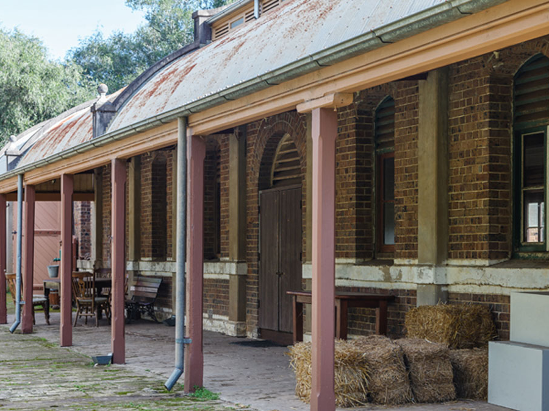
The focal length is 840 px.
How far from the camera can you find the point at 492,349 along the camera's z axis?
7.32 meters

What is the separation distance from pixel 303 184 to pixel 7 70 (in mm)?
21893

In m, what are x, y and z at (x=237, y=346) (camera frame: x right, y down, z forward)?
(-0.53, 2.01, 12.02)

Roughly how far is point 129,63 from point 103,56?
5.12ft

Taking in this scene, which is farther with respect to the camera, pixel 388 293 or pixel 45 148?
pixel 45 148

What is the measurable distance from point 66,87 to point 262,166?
23.5 metres

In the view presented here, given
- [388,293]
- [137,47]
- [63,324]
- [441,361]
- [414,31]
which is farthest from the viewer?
[137,47]

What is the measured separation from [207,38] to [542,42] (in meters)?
8.85

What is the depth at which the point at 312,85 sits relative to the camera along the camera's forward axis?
6.43 meters

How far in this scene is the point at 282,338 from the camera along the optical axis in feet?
40.2

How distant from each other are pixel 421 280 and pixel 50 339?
6927mm

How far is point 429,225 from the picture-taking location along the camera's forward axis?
8796 mm

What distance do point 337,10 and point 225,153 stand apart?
24.8 feet

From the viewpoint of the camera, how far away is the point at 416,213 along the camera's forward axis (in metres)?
9.22

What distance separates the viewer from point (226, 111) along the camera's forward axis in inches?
306

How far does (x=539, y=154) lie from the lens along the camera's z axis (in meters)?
8.27

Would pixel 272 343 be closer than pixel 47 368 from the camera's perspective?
No

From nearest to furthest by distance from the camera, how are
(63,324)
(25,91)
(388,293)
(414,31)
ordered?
1. (414,31)
2. (388,293)
3. (63,324)
4. (25,91)

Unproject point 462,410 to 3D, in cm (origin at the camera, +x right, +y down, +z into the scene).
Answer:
(159, 173, 714)

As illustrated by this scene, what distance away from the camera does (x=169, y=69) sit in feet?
38.3

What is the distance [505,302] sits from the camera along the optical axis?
7996 millimetres

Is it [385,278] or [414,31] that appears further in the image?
[385,278]

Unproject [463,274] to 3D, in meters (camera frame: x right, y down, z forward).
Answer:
(1.89, 0.70, 8.48)
